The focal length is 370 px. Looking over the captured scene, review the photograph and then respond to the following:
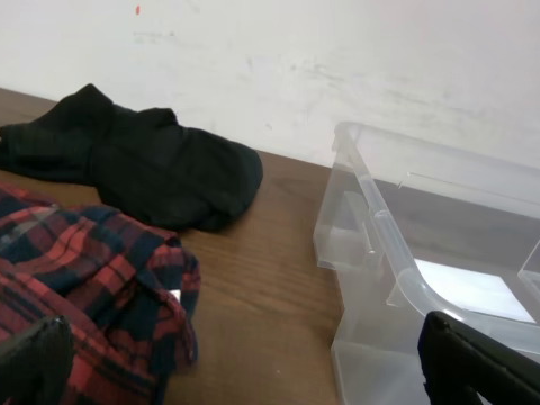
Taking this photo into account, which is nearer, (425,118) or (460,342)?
(460,342)

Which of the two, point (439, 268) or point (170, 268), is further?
point (439, 268)

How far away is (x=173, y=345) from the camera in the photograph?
23.6 cm

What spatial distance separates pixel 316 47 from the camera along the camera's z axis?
1.780 ft

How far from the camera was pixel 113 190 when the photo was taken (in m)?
0.368

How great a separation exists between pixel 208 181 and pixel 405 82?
0.353 meters

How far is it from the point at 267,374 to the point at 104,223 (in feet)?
0.543

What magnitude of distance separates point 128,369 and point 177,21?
48.9 cm

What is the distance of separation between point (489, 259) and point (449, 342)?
1.511ft

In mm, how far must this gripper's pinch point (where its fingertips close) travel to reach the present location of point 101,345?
133

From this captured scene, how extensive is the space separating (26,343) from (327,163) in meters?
0.589

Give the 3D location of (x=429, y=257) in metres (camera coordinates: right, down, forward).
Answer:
(0.195, 0.067, 0.467)

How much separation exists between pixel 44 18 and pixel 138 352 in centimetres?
54.4

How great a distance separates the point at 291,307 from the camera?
337 mm

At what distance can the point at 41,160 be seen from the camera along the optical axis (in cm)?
36.9

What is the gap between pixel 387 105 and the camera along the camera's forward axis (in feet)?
1.917

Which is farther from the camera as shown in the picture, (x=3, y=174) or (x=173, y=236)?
(x=3, y=174)

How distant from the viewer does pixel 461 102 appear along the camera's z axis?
22.95 inches

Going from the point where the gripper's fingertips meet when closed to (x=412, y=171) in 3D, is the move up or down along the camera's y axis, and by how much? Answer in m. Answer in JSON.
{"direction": "up", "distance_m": 0.068}

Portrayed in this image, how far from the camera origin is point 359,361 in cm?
25.7

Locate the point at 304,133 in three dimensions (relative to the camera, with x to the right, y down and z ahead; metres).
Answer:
(0.054, -0.114, 0.607)

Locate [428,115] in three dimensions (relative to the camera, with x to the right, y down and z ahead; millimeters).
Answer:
(245, -136, 591)

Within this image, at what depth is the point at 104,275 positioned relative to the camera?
224mm

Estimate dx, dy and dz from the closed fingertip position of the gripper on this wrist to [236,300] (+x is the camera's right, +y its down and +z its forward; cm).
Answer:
(-2.1, 5.4, 23.0)

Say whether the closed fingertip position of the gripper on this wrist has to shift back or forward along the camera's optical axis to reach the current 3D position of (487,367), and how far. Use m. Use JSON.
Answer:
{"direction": "back", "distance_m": 0.022}

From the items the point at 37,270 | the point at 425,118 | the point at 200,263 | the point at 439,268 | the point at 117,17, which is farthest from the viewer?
the point at 425,118

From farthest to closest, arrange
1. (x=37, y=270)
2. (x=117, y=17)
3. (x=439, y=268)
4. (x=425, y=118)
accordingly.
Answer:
(x=425, y=118)
(x=117, y=17)
(x=439, y=268)
(x=37, y=270)
